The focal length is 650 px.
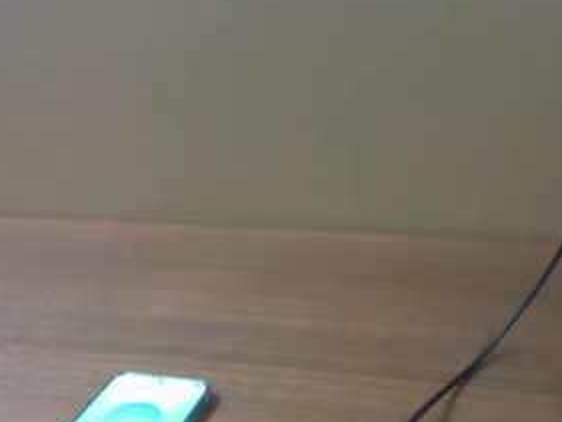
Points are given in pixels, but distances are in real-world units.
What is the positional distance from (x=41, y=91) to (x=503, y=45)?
455 mm

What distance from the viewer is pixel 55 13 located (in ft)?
2.159

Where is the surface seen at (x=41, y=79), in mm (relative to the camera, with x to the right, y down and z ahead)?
(-234, -130, 690)

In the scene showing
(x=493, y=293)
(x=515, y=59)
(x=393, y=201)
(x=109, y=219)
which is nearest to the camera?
(x=493, y=293)

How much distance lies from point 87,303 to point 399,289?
259 millimetres

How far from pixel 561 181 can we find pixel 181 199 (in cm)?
38.2

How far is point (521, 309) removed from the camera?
482 millimetres

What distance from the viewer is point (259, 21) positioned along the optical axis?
603 millimetres

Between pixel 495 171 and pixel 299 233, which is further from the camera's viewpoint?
pixel 299 233

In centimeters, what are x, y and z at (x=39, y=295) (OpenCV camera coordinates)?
(-20.3, 7.3, 58.1)

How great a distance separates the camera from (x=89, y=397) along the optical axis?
43.6 cm

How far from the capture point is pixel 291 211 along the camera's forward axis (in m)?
0.668

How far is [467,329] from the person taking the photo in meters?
0.468

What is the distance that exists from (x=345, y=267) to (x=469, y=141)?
16.4cm

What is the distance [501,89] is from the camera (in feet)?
1.841

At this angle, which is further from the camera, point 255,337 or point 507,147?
point 507,147

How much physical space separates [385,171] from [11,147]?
0.399 meters

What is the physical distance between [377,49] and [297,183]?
154 mm

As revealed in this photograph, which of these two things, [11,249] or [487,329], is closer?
[487,329]

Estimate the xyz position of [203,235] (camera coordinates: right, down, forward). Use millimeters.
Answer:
(-76, 25, 674)

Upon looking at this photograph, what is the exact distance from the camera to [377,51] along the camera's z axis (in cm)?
58.1

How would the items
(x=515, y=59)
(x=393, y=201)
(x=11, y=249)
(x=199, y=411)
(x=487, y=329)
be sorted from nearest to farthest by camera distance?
(x=199, y=411) → (x=487, y=329) → (x=515, y=59) → (x=393, y=201) → (x=11, y=249)

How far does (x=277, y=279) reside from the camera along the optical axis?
569mm
